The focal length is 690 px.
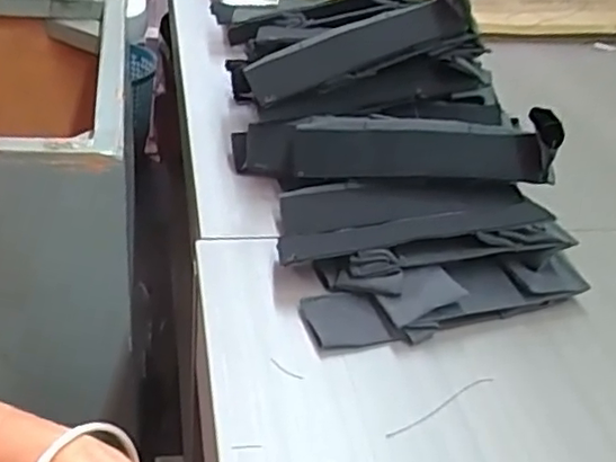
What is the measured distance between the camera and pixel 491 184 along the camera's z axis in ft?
1.728

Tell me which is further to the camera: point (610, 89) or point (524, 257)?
point (610, 89)

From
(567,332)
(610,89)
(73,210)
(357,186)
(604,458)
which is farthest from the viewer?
(610,89)

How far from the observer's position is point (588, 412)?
421mm

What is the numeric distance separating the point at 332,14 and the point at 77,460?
51.2cm

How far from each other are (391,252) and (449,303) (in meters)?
0.049

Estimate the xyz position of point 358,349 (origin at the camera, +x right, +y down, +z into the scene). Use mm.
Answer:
(32, 75, 436)

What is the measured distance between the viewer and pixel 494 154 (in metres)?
0.532

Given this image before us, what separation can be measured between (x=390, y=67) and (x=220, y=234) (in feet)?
0.654

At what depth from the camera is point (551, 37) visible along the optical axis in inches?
35.55

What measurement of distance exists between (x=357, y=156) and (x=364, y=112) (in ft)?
0.169

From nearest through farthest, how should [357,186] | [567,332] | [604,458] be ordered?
[604,458]
[567,332]
[357,186]

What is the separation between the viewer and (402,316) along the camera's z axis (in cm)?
44.2

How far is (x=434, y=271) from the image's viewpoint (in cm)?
46.7

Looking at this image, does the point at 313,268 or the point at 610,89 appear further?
the point at 610,89

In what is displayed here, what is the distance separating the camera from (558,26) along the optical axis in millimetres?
900

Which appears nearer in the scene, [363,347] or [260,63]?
[363,347]

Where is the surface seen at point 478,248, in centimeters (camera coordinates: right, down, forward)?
(11.4, 1.2, 47.0)

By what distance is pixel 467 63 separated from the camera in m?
0.580

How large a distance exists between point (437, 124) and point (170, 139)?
1125 millimetres

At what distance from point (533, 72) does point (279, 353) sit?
0.658 metres

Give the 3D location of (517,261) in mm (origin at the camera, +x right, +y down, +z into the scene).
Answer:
(144, 21, 481)

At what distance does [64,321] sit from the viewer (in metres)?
0.663
